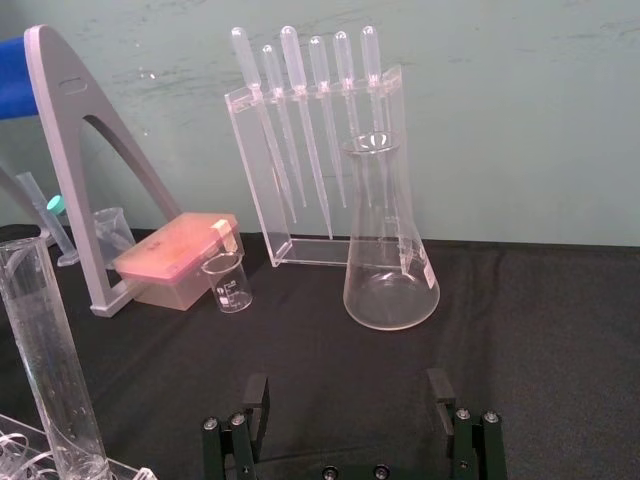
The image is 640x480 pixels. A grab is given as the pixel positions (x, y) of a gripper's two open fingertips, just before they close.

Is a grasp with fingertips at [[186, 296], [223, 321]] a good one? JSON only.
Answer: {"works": false, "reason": "slips"}

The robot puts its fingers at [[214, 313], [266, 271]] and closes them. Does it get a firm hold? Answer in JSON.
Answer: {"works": true}

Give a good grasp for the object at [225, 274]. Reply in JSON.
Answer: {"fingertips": [[202, 298], [259, 277]]}

